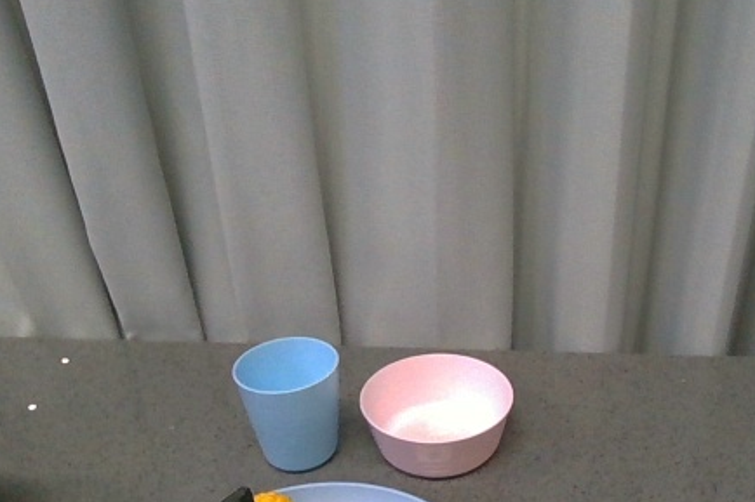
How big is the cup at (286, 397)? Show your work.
Real size ≈ 10.3 cm
Edge pixels: (286, 337), (286, 469)
Size in pixels = 469 - 337 = 132 px
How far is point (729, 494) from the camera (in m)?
0.504
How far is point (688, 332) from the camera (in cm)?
68.8
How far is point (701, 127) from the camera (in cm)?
59.6
